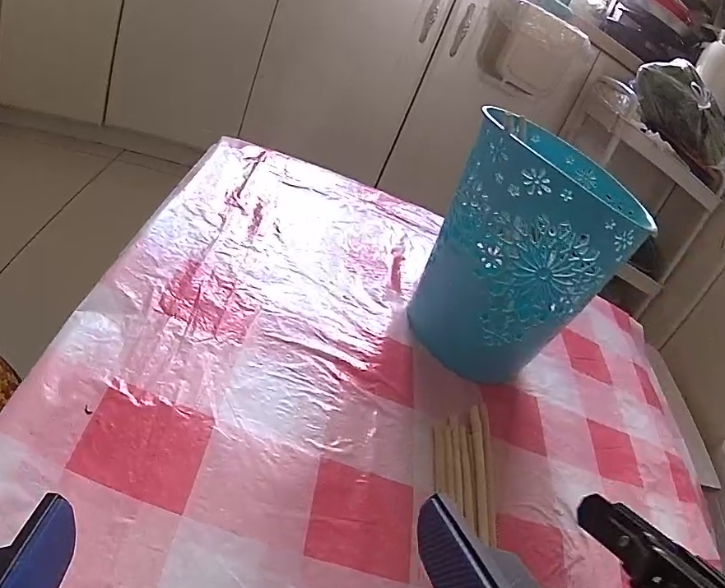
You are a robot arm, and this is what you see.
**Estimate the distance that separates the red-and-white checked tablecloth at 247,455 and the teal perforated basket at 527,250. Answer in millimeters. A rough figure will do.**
190 millimeters

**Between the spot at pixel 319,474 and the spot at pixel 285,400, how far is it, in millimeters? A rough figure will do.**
46 millimeters

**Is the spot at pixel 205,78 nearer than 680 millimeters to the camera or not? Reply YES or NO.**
NO

